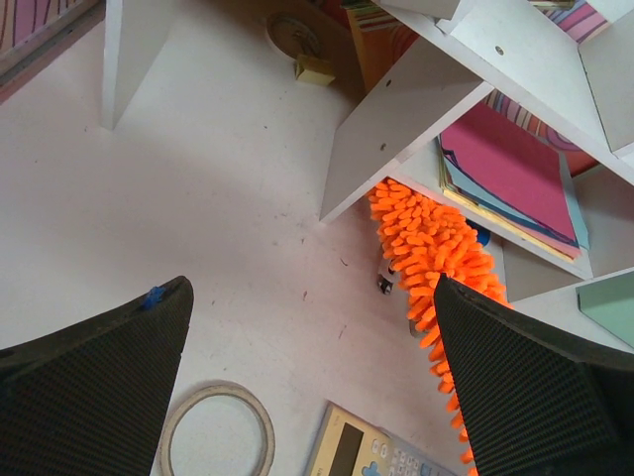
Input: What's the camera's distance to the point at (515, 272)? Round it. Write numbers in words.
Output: fifty-eight centimetres
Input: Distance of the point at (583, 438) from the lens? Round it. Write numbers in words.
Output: seven centimetres
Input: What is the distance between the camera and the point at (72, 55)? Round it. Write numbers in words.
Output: thirty-nine centimetres
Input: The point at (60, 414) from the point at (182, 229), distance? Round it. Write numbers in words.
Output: thirty-one centimetres
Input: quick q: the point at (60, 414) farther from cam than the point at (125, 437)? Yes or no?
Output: no
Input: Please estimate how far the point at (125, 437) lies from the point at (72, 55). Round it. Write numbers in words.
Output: forty-two centimetres
